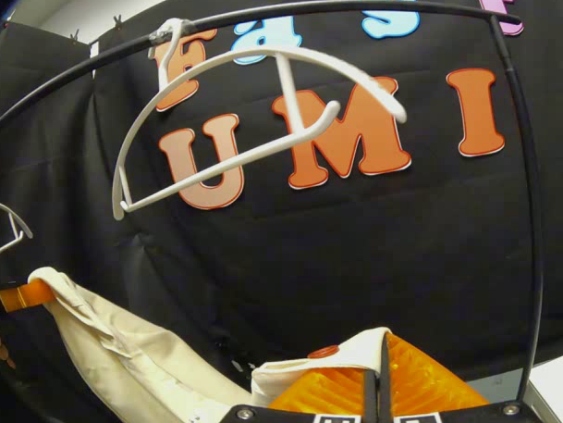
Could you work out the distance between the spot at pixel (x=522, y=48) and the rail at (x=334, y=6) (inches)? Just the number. 35.8
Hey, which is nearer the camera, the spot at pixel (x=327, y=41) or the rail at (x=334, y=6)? rail at (x=334, y=6)
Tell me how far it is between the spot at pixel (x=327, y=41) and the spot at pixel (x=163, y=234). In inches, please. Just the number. 40.1
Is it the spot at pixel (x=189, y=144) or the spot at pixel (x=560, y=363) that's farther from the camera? spot at pixel (x=189, y=144)
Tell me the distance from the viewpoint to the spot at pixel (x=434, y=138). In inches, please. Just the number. 30.8
